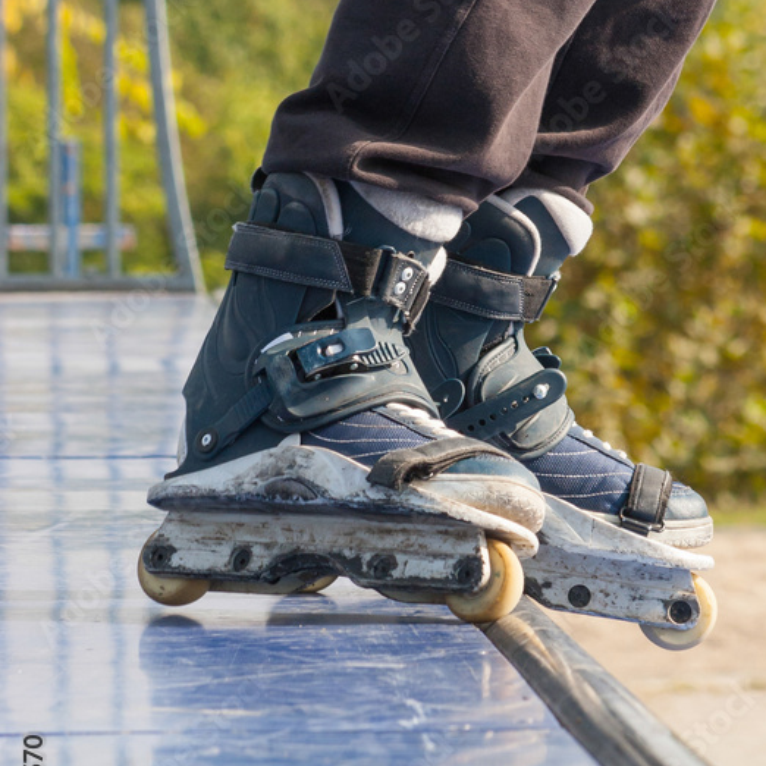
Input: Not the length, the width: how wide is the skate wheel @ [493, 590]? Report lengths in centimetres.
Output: 3 centimetres
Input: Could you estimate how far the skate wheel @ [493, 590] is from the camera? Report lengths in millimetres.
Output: 1752 millimetres
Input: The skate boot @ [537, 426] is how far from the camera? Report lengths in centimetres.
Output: 197 centimetres
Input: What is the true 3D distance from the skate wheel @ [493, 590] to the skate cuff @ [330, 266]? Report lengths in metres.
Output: 0.27 metres
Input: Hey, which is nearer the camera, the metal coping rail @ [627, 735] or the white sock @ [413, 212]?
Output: the metal coping rail
